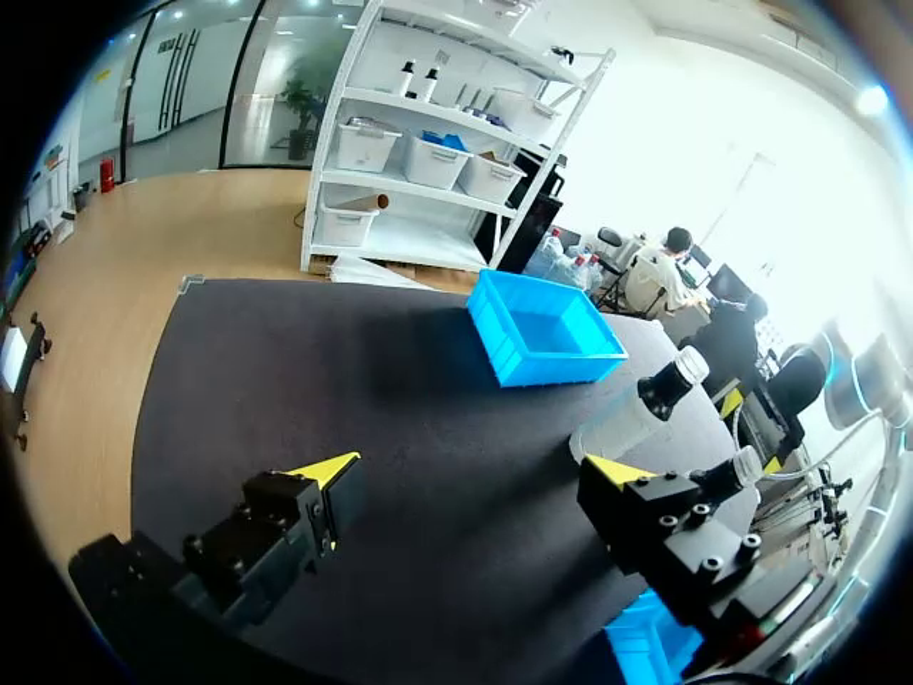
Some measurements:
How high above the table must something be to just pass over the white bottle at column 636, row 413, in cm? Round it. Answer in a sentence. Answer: The top of the white bottle at column 636, row 413 is 19 centimetres above the table.
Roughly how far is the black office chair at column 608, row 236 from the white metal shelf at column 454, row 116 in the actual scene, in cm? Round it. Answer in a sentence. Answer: The black office chair at column 608, row 236 and the white metal shelf at column 454, row 116 are 163 centimetres apart.
